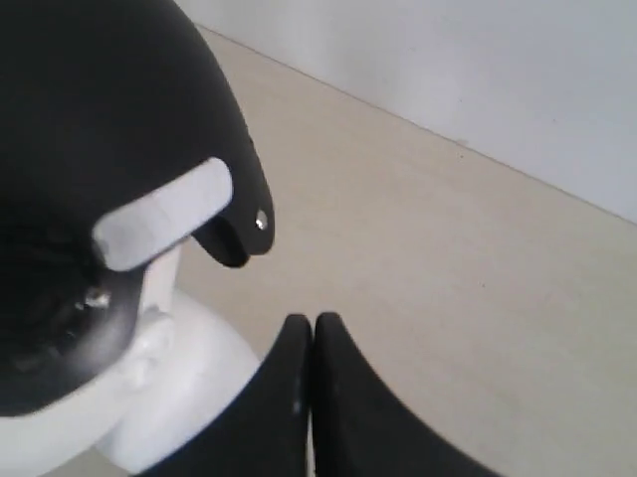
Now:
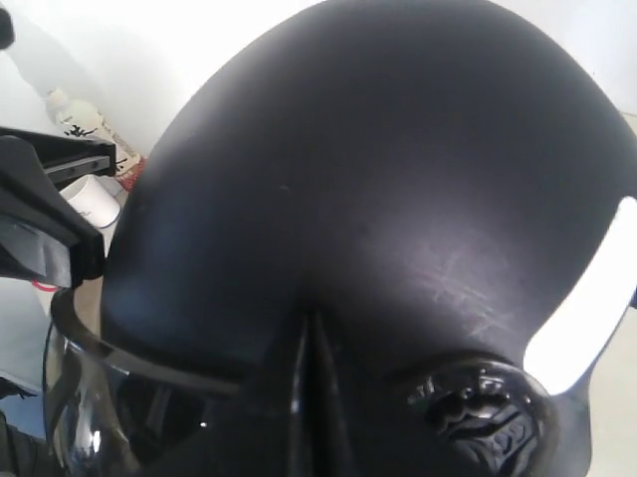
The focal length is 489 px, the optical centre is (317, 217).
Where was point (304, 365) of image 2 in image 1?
on the gripper
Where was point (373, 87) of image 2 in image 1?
out of view
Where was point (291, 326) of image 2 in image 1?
on the gripper
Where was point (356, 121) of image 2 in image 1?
out of view
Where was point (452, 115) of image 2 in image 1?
out of view
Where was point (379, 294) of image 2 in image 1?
out of view
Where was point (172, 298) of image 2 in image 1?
out of view
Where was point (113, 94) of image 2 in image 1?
out of view
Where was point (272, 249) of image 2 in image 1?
out of view
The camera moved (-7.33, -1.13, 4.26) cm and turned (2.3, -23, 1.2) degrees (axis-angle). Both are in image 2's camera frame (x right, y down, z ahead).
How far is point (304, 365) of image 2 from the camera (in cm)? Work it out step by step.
Match in image 1: it moves with the camera, so can't triangulate
Estimated depth ≈ 9.1 cm
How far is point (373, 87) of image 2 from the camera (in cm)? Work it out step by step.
Match in image 1: out of view, so can't triangulate
Estimated depth ≈ 12.9 cm
